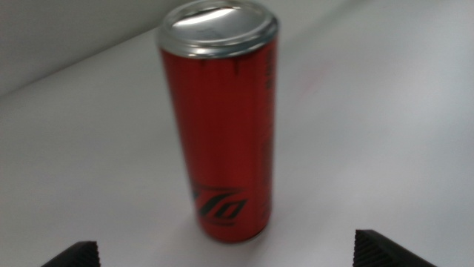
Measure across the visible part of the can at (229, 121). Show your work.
Physical size ≈ 4.8 cm
Opposite edges: (176, 121), (273, 121)
Size in pixels = 273 − 176 = 97 px
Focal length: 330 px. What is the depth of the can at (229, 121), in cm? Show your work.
Depth = focal length × physical size ÷ size in pixels = 330 × 4.8 ÷ 97 = 16.3 cm
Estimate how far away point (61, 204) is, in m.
0.25
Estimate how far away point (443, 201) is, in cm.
21.6
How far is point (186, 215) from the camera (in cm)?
22.8
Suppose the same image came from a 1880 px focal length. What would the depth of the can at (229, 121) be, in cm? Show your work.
Depth = focal length × physical size ÷ size in pixels = 1880 × 4.8 ÷ 97 = 93.0 cm
